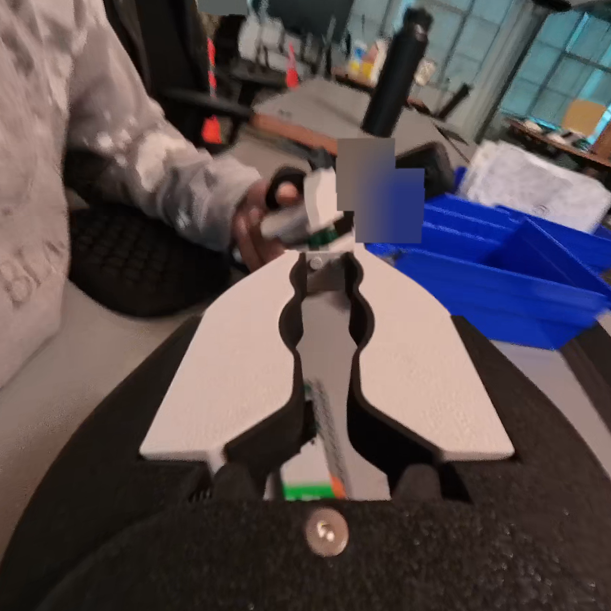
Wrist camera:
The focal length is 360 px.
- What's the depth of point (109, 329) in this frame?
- The depth is 30 cm.
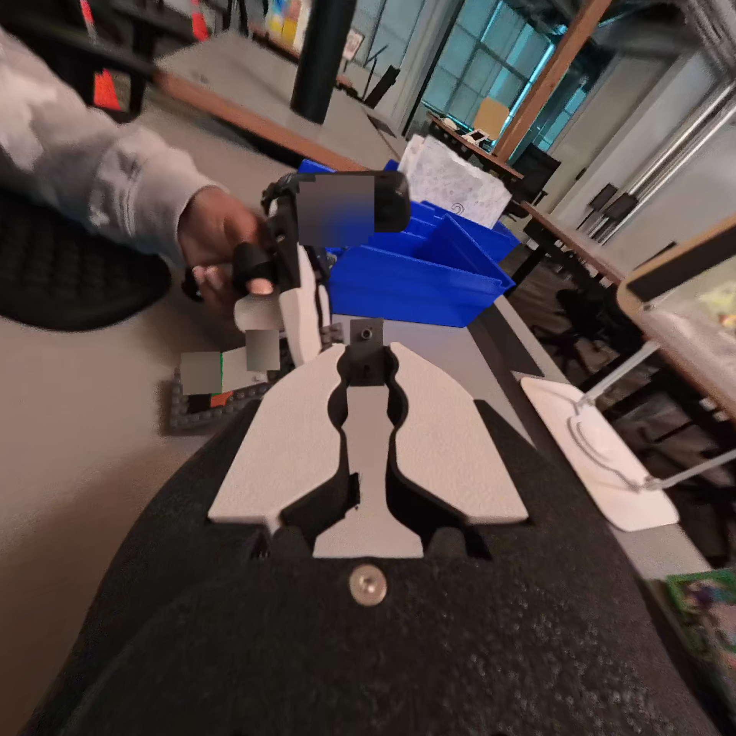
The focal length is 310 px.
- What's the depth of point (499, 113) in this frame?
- The depth is 271 cm.
